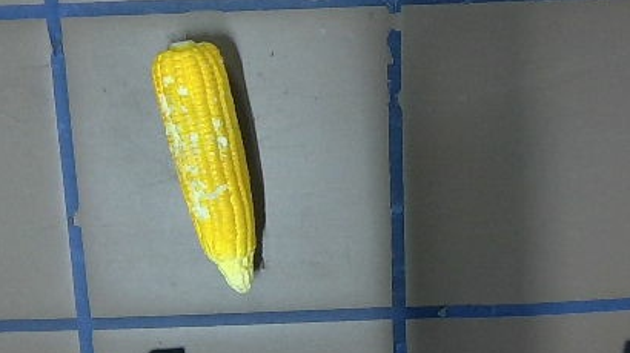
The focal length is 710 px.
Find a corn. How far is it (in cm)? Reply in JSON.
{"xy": [197, 111], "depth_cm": 46.4}
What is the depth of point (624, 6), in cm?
50.0
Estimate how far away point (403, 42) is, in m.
0.504
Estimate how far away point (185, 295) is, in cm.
53.9
